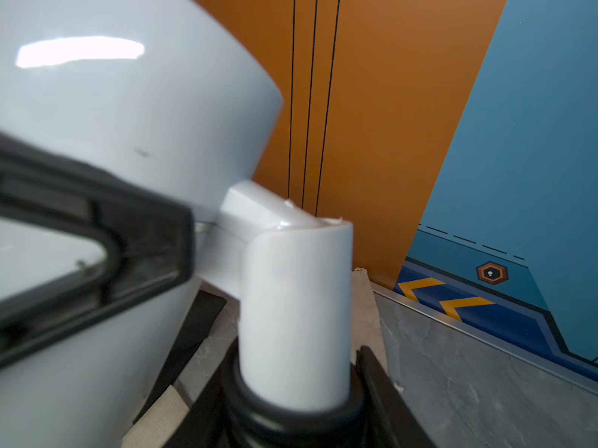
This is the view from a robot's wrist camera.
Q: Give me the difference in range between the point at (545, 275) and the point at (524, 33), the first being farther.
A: ~115 millimeters.
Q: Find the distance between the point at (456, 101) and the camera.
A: ~347 millimeters.
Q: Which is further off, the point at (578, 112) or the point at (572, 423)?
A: The point at (572, 423).
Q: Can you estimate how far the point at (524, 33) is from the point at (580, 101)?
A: ~101 millimeters.
